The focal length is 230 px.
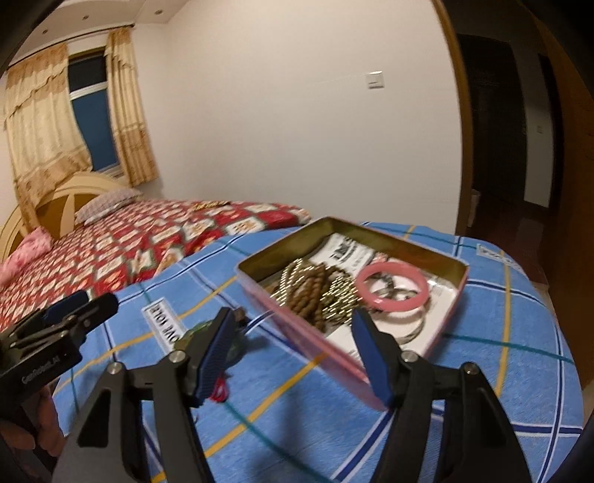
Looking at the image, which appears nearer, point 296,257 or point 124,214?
point 296,257

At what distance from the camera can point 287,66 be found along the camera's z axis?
107.0 cm

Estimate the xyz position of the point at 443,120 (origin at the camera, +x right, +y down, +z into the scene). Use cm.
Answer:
(75.3, -65.7, 78.7)

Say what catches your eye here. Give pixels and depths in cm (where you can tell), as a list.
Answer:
- pink tin box (345, 286): 22.2 cm
- smooth pink bangle (391, 292)

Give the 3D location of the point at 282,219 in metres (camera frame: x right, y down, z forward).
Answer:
(-0.018, -0.081, 0.533)

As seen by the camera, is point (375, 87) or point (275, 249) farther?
point (375, 87)

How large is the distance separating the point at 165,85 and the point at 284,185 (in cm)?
177.2

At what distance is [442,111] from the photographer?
2.503ft

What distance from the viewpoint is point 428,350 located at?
0.12 m

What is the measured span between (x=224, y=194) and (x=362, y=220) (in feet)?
4.26

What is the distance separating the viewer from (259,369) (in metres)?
0.18

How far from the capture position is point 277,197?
1678mm

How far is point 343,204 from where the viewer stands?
1397 millimetres

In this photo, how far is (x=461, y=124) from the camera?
731 mm

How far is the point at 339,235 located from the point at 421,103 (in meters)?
1.06

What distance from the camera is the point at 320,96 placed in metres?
1.09

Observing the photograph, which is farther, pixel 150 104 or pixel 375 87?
pixel 150 104

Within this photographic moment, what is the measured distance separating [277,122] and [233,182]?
0.73m
